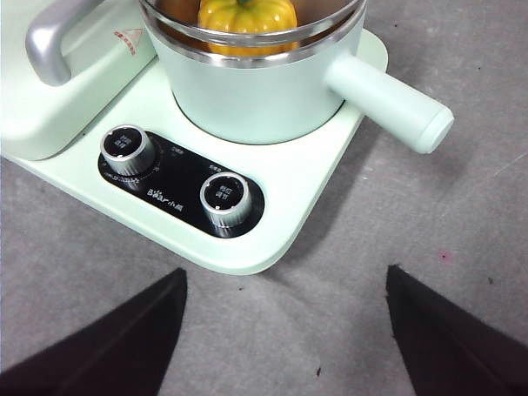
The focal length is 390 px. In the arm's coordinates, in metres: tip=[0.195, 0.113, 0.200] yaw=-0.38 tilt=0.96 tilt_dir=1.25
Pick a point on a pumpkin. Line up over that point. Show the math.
Pumpkin: at (247, 10)
Spot straight below the gripper: (304, 373)
Gap right in the image ≈ -0.035 m
Gap up in the image ≈ 0.237 m
Image right, in the arm's axes = (cos(yaw), sin(yaw)) = (cos(-0.38), sin(-0.38)) = (0.929, -0.371)
Image up, in the arm's axes = (-sin(yaw), cos(yaw)) = (0.371, 0.929)
Move = gap right × image right + gap up × image up = -0.035 × (0.929, -0.371) + 0.237 × (0.371, 0.929) = (0.055, 0.233) m
New position = tip + move = (0.195, 0.113) + (0.055, 0.233) = (0.250, 0.346) m
Length of the move = √(0.055² + 0.233²) = 0.239 m
Lined up to begin with (within 0.02 m)? 0.239 ≥ 0.02, so no
